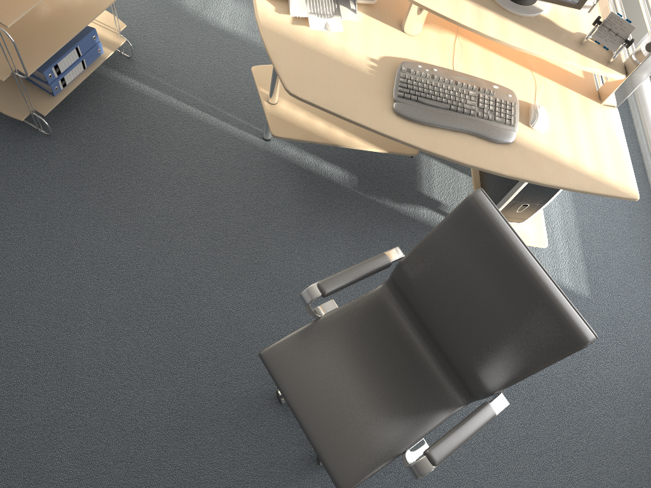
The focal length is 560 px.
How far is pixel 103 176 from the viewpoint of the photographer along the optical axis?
8.13ft

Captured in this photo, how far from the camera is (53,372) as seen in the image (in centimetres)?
211

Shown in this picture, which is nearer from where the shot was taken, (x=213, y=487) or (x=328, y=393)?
(x=328, y=393)

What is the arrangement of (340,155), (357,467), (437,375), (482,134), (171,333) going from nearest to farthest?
1. (357,467)
2. (437,375)
3. (482,134)
4. (171,333)
5. (340,155)

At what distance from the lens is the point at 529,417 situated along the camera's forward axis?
2376 millimetres

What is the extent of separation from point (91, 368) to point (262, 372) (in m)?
0.65

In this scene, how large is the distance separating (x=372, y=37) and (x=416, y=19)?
172 mm

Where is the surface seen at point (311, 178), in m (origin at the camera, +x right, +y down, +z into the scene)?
(-0.07, -0.31, 2.67)

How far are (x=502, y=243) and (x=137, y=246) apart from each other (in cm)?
154

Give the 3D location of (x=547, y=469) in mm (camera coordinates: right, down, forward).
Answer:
(902, 920, 2296)

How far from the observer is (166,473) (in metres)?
2.03

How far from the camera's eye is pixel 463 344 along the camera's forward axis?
1.66 m

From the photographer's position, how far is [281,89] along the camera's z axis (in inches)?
98.8

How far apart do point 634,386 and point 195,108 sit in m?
2.40

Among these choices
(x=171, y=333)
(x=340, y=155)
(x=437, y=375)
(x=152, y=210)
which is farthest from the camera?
(x=340, y=155)

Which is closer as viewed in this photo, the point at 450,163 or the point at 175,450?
the point at 175,450

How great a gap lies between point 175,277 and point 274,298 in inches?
16.5

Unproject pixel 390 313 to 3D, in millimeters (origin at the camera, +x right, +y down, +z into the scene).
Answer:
(220, 237, 1920)

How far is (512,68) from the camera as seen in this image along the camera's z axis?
2.19 m

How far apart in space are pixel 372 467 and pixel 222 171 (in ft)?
4.94

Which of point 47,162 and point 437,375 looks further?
point 47,162

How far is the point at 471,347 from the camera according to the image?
5.39ft

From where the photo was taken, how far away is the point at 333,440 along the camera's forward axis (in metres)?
1.66
